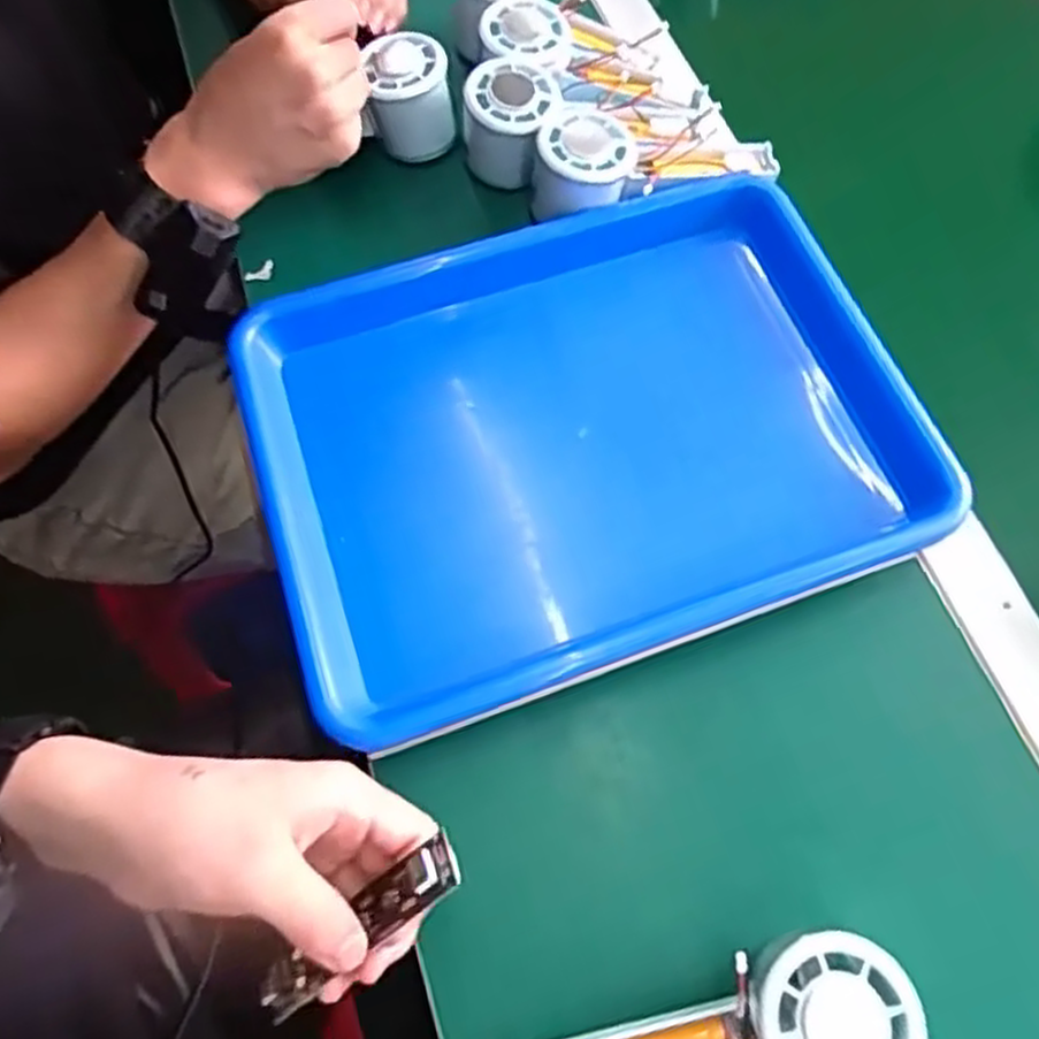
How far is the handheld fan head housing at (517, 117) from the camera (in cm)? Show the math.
Edge pixels: (510, 58), (510, 192)
Actual size ≈ 8.5 cm
Apparent size = 192 − 58 = 134 px
Focal length ≈ 870 px
Depth = focal length × actual size ÷ apparent size = 870 × 8.5 ÷ 134 = 55.2 cm
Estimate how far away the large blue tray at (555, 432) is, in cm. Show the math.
Edge pixels: (273, 554), (874, 329)
Actual size ≈ 34.6 cm
Apparent size = √((874 − 273)² + (554 − 329)²) = 642 px
Depth = focal length × actual size ÷ apparent size = 870 × 34.6 ÷ 642 = 46.9 cm
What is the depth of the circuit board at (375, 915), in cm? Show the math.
Edge pixels: (263, 1005), (455, 853)
Actual size ≈ 9.4 cm
Apparent size = √((455 − 263)² + (1005 − 853)²) = 245 px
Depth = focal length × actual size ÷ apparent size = 870 × 9.4 ÷ 245 = 33.4 cm
